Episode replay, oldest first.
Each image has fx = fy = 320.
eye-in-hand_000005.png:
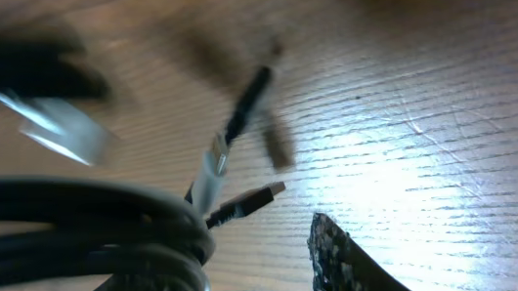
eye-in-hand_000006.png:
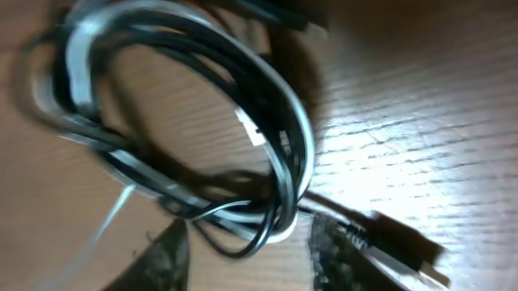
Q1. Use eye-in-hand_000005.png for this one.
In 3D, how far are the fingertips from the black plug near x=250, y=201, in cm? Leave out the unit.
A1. 9.0

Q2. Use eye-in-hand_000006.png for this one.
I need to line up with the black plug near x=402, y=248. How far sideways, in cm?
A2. right: 7.0

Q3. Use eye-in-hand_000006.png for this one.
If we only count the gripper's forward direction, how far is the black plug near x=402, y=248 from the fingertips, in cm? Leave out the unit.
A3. 3.4

